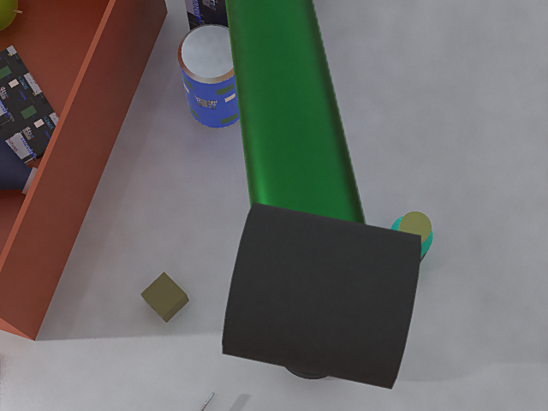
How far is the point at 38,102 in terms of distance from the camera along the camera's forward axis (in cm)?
102.8

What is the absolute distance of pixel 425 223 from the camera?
0.890 metres

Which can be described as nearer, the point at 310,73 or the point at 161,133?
the point at 310,73

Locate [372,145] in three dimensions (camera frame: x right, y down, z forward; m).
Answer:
(0.109, -0.065, 1.024)

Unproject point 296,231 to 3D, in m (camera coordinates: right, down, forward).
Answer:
(0.008, 0.009, 0.335)

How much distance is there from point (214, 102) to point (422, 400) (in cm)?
36.9

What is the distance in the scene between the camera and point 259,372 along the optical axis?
0.949 meters

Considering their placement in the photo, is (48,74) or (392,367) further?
(48,74)

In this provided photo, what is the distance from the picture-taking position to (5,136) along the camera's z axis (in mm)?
1016

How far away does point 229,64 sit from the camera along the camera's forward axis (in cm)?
92.0

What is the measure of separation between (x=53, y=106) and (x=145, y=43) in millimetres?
125

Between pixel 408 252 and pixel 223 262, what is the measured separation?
0.661 m

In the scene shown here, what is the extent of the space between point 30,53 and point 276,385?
465 mm

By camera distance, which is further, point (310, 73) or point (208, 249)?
point (208, 249)

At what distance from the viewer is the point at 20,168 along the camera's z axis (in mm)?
970

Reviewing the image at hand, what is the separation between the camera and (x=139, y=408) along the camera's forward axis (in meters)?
0.938

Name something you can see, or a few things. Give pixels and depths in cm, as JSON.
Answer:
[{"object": "can", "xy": [209, 75], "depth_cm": 91.6}]

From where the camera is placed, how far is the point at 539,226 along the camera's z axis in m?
0.994
